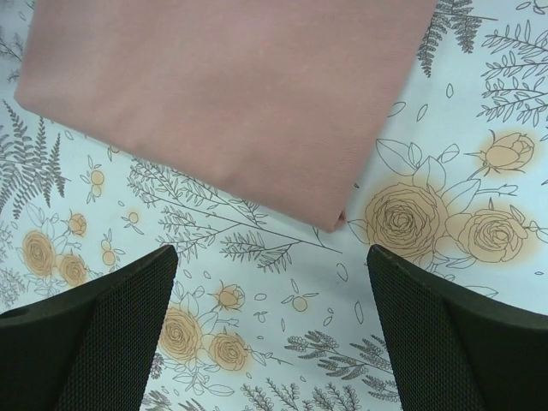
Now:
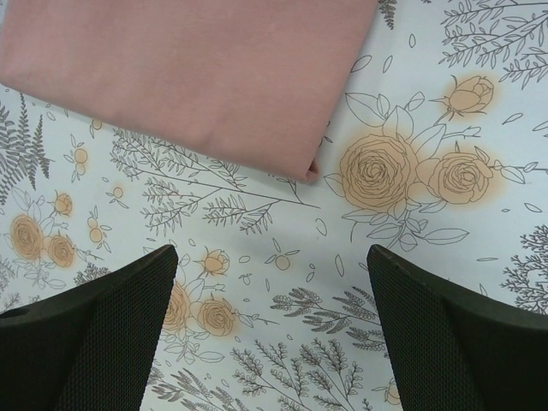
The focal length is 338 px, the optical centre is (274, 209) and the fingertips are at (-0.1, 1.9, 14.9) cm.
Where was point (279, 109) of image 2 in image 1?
[309, 155]
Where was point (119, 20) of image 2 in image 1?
[145, 52]
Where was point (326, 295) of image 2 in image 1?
[343, 341]
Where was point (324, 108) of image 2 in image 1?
[356, 159]
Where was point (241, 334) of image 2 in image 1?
[253, 371]
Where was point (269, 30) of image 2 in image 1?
[301, 72]
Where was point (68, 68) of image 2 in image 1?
[90, 96]
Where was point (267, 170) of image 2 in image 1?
[292, 215]
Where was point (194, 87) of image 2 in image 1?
[220, 126]
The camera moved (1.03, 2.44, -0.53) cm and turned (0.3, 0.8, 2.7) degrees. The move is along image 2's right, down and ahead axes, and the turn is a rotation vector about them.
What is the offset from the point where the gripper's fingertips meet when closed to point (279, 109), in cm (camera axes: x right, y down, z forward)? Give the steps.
In image 1: (309, 155)
Lens distortion: small
Corrected for the turn = (309, 155) rotated by (-0.3, -0.8, -2.7) degrees = (302, 155)
Shift in y = 155 - 109 = 46 px
Pixels from centre = 155 - 209 = -54 px
Depth = (focal length * move down - pixels from centre * move ahead) / shift = (338 * 2.44 - (-54) * (-0.53)) / 46 = (824.72 - 28.62) / 46 = 796.1 / 46 = 17.3 cm
Right of the camera = (x - centre x) * depth / focal length = (279 - 274) * 17.3 / 338 = 0.3 cm
Down from the camera = (y - centre y) * depth / focal length = (109 - 209) * 17.3 / 338 = -5.1 cm
From the fingertips = (right, down, depth) - fingertips = (0.3, -5.1, 17.3) - (-0.1, 1.9, 14.9) = (0.4, -7.0, 2.4) cm
Between the fingers? no
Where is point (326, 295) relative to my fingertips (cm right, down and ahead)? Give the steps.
In image 1: (343, 341)
Lens distortion: small
Corrected for the turn = (343, 341) rotated by (-0.3, -0.8, -2.7) degrees = (344, 339)
Shift in y = 339 - 295 = 44 px
Pixels from centre = 339 - 209 = 130 px
Depth = (focal length * move down - pixels from centre * move ahead) / shift = (338 * 2.44 - 130 * (-0.53)) / 44 = (824.72 - (-68.9)) / 44 = 893.62 / 44 = 20.3 cm
Right of the camera = (x - centre x) * depth / focal length = (326 - 274) * 20.3 / 338 = 3.1 cm
Down from the camera = (y - centre y) * depth / focal length = (295 - 209) * 20.3 / 338 = 5.2 cm
From the fingertips = (right, down, depth) - fingertips = (3.1, 5.2, 20.3) - (-0.1, 1.9, 14.9) = (3.2, 3.3, 5.4) cm
Between the fingers? no
